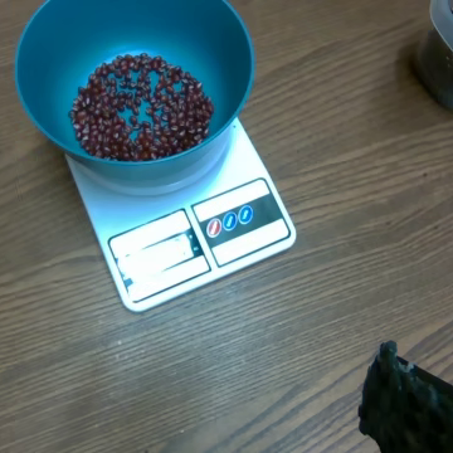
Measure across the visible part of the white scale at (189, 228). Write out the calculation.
True size: about 15.2 cm
Edges: (96, 238), (266, 170)
Size in pixels = sqrt((266 - 96)^2 + (238 - 170)^2) = 183 px
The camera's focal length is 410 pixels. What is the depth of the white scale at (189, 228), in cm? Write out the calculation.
Depth = focal length * true size / size in pixels = 410 * 15.2 / 183 = 34.1 cm
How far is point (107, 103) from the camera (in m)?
0.336
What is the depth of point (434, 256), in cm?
34.8
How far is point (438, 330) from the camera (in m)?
0.328
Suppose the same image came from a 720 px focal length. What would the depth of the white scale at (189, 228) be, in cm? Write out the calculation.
Depth = focal length * true size / size in pixels = 720 * 15.2 / 183 = 59.8 cm
